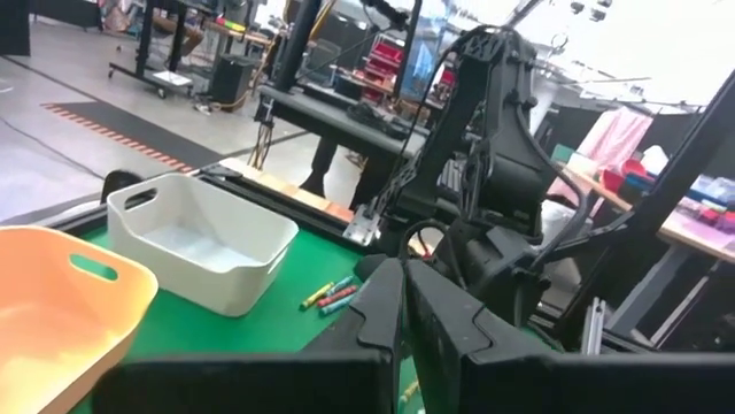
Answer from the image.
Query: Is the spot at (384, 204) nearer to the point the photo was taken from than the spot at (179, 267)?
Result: no
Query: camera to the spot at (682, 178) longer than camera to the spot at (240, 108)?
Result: no
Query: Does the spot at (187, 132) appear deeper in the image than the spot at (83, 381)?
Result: yes
